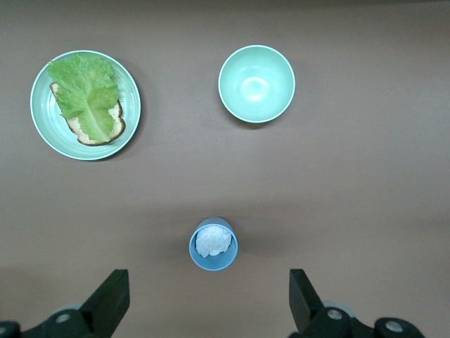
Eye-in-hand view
### In the camera frame (x right, y down, z forward), what are the coordinates of the greyer blue cup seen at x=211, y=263 if the origin is placed at the point where the gripper's fingertips meet? Use centimetres.
(-1.6, 9.8, 31.3)

